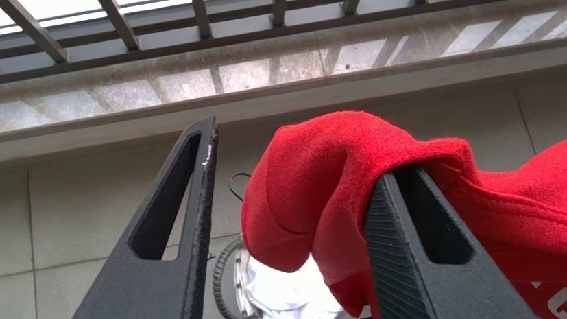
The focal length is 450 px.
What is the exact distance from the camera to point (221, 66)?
85.5 centimetres

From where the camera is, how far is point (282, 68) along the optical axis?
861 millimetres

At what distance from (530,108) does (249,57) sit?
2.528 ft

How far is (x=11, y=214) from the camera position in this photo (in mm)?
1055

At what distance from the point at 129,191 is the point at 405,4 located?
75.0 cm

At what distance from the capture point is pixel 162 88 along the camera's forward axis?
0.840 metres

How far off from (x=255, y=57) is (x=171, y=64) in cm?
16.3

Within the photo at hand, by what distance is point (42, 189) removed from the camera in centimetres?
107.1

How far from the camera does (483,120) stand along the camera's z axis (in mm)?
1173

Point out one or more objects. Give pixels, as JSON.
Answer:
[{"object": "small round laundry basket", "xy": [240, 279]}]

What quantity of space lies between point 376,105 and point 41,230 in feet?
2.910

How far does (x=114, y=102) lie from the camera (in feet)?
2.723

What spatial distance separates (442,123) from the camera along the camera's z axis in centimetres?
116.5

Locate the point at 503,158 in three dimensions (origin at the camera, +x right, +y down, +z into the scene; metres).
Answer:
(0.547, -0.004, 1.156)

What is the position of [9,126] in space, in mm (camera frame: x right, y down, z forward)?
(-523, -63, 808)
